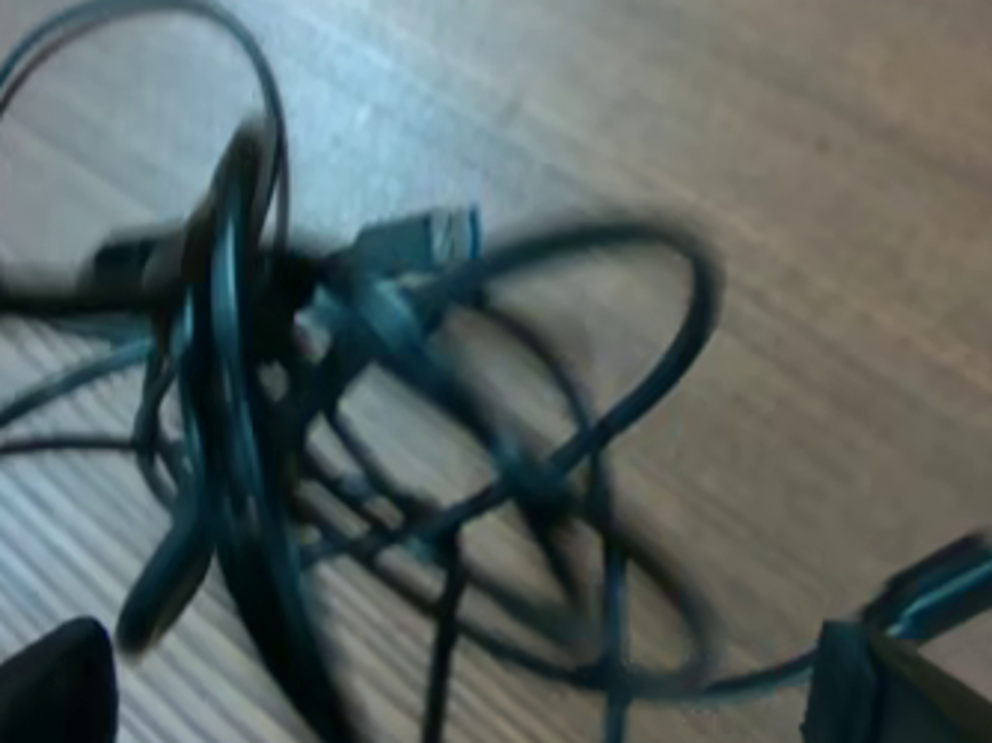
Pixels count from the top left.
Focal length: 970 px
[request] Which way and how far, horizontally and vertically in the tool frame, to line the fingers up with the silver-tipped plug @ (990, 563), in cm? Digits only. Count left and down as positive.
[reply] -12.4, 8.0
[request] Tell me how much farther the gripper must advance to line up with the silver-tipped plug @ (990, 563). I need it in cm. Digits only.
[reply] 11.6
